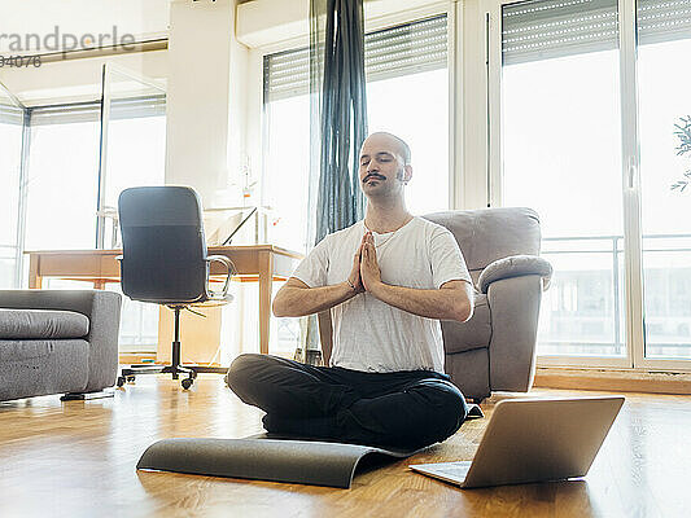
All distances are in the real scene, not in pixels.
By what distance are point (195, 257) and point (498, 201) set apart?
2.03 meters

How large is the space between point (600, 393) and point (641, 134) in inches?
62.3

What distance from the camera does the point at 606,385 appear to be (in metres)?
4.23

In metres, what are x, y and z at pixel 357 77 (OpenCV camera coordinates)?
(0.08, -1.23, 5.02)

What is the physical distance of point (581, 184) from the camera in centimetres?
468

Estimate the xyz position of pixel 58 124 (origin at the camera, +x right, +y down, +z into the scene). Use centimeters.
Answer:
(-276, -129, 712)

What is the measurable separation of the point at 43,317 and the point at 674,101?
3.70 m

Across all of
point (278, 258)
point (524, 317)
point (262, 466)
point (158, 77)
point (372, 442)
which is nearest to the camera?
point (262, 466)

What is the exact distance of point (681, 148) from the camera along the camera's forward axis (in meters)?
4.32

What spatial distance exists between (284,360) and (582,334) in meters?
2.97

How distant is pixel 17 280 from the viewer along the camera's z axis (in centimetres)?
702

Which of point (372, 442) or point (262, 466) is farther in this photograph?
point (372, 442)

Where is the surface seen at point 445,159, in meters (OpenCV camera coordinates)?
(0.68, -0.68, 5.09)

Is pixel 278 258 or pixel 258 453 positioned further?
pixel 278 258

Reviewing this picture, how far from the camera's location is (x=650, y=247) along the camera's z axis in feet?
14.7

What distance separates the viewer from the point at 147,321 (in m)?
6.53

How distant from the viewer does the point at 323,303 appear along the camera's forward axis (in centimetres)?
218

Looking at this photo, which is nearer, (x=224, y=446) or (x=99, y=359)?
(x=224, y=446)

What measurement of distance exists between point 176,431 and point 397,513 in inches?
48.3

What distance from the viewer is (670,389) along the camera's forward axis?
13.5ft

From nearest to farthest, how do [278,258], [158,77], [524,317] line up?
[524,317] → [278,258] → [158,77]

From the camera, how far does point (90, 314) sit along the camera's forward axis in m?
3.42

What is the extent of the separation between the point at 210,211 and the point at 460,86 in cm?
203
